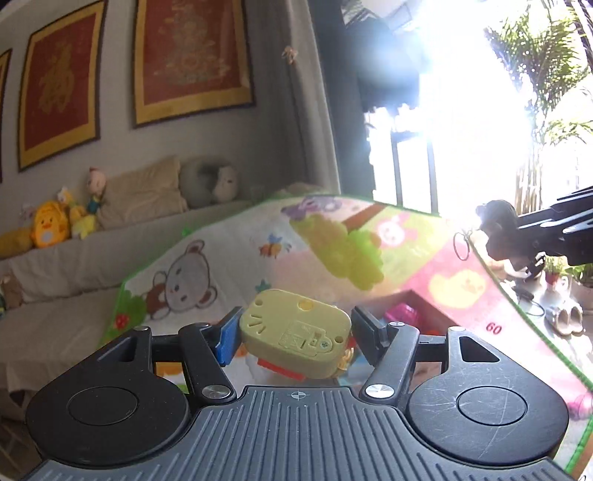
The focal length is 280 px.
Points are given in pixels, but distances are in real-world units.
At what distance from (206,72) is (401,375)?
166.4 centimetres

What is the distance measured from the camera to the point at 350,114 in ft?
4.093

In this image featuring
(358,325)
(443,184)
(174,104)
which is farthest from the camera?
(443,184)

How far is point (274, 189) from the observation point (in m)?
1.502

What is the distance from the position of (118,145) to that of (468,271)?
167.0 centimetres

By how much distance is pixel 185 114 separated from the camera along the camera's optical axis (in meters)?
1.318

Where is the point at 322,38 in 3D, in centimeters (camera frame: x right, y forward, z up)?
(12.5, 111.2, 103.9)

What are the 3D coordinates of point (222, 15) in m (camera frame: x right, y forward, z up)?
(-0.453, 1.199, 1.378)

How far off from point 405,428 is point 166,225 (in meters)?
1.317

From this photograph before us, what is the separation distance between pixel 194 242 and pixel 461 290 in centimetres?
73.6

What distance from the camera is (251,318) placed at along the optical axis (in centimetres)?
11.9

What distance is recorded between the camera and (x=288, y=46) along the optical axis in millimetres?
899

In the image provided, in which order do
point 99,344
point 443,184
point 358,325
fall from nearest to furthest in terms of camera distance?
point 358,325, point 99,344, point 443,184

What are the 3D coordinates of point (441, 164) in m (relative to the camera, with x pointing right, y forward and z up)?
(1.434, 2.423, 0.795)

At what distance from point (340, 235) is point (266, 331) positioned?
597 millimetres

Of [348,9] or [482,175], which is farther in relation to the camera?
[482,175]

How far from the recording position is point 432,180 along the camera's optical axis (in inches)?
102.94

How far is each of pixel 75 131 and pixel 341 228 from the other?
5.234 feet

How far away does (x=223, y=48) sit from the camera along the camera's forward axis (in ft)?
4.153

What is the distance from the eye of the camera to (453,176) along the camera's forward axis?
2285mm

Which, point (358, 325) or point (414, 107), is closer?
point (358, 325)

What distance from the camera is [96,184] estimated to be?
117.2 cm

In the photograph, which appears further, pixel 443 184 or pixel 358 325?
pixel 443 184
